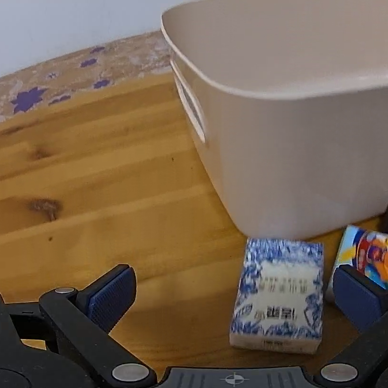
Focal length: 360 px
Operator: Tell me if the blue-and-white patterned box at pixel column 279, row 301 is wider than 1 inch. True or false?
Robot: true
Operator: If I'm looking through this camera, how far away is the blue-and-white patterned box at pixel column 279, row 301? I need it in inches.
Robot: Maybe 7.1 inches.
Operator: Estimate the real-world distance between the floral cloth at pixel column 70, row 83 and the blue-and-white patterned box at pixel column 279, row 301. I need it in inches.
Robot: My estimate is 17.1 inches.
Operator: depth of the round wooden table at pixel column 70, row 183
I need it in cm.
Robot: Maybe 29.7 centimeters.
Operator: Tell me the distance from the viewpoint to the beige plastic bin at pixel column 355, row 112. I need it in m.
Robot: The beige plastic bin at pixel column 355, row 112 sits about 0.152 meters away.
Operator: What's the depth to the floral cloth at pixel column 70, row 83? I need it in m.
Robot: Approximately 0.457 meters.
